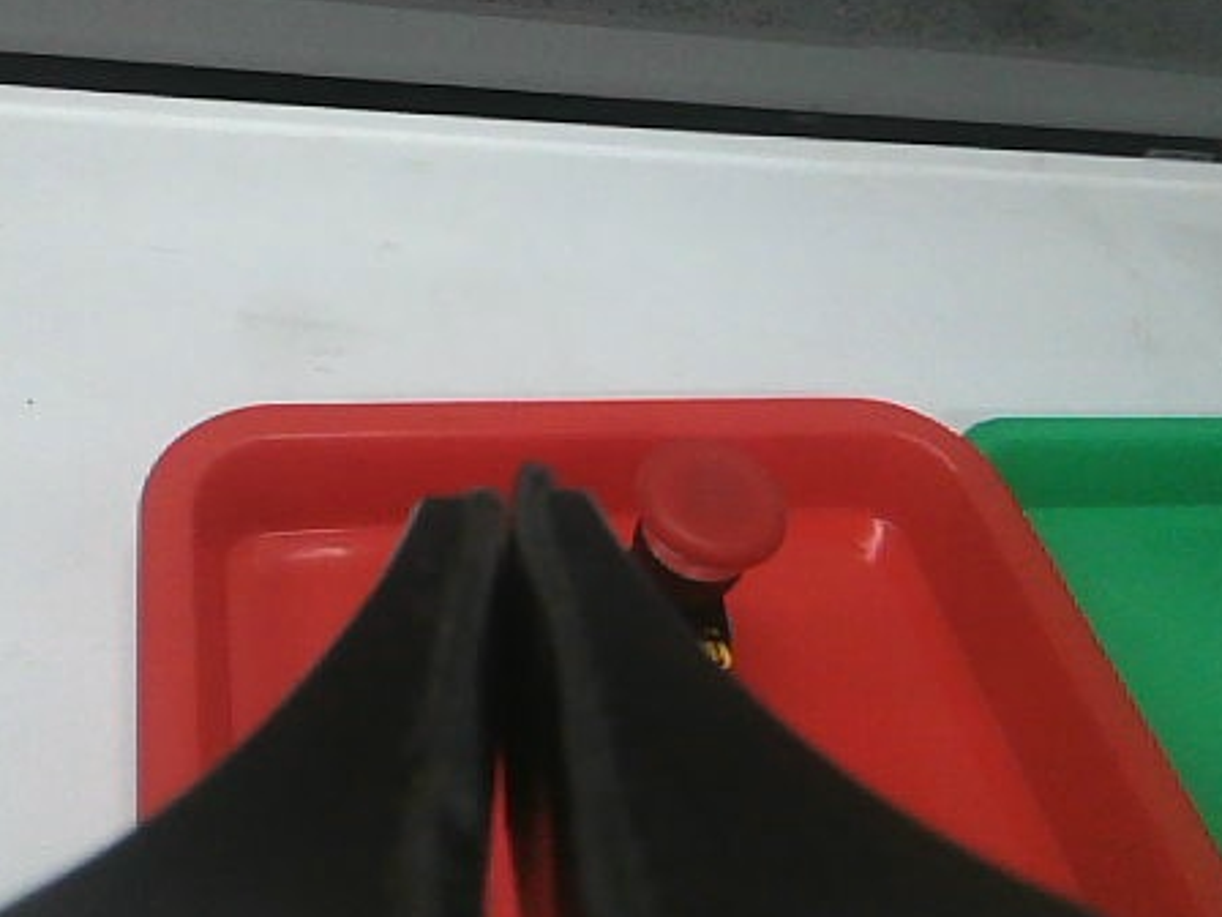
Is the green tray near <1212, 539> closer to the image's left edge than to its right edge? no
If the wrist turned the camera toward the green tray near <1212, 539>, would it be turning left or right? right
